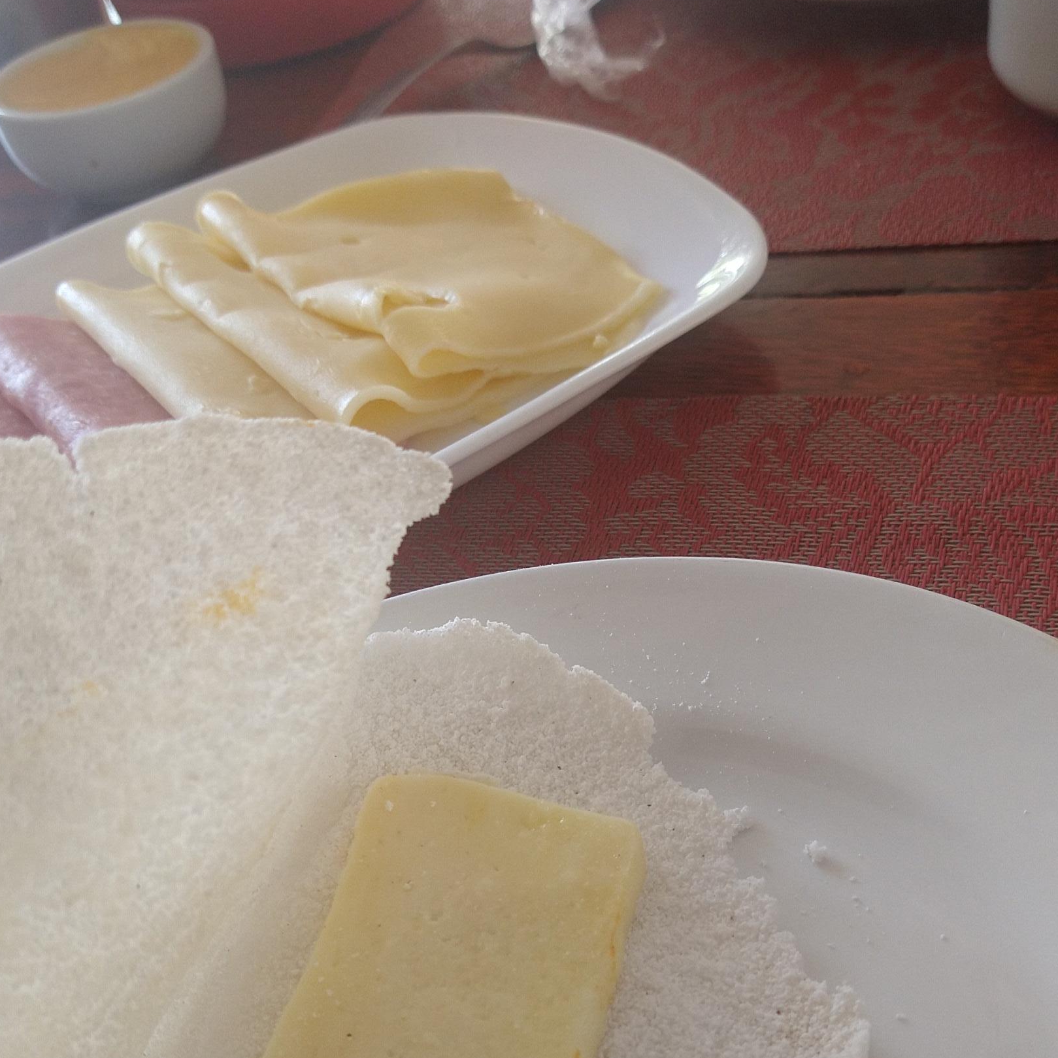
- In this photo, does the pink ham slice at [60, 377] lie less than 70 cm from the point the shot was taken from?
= Yes
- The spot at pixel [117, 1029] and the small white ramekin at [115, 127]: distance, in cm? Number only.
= 36.2
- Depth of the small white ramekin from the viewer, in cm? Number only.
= 63.2
